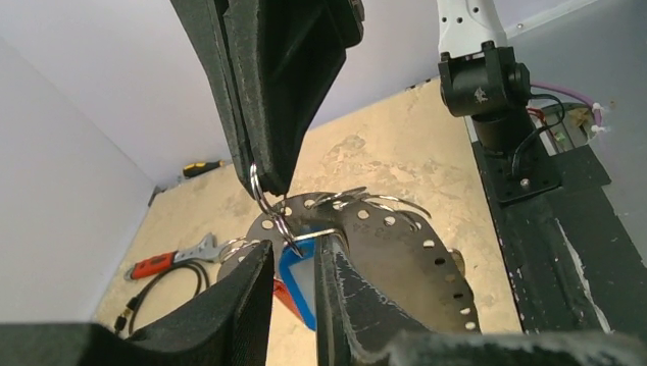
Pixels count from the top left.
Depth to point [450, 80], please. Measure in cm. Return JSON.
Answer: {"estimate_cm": 47.5}
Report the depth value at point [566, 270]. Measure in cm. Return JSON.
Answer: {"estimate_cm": 41.0}
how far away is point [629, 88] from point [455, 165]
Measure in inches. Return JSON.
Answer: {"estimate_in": 8.7}
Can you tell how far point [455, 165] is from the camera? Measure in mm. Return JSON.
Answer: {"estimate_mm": 590}
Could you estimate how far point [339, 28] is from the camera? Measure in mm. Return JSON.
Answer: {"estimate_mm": 178}
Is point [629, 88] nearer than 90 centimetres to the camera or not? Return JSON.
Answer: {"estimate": true}
